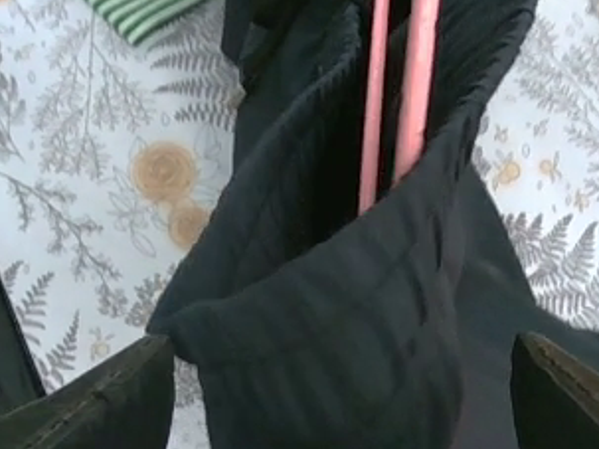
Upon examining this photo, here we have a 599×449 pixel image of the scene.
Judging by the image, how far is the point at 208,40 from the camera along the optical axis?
1.733 ft

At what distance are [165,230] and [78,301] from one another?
0.067 meters

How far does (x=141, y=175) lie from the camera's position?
19.62 inches

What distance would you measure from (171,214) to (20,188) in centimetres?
9.3

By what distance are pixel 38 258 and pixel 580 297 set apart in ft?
1.118

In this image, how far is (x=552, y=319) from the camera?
470 mm

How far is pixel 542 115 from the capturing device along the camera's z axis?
1.730ft

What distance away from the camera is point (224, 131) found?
0.510 meters

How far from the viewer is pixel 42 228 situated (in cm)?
48.5

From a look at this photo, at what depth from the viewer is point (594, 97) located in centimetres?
53.4

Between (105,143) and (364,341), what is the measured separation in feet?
1.315

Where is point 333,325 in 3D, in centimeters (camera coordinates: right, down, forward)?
(0.6, 1.7, 13.1)

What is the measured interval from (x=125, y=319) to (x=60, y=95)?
6.01 inches

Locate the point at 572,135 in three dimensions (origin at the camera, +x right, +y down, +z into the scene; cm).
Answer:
(18.7, -6.1, 52.5)

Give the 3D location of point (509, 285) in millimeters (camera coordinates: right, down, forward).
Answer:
(124, 36, 453)

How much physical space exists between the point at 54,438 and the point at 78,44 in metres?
0.466

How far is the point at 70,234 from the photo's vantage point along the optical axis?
48.5 cm

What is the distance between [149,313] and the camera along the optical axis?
474 millimetres
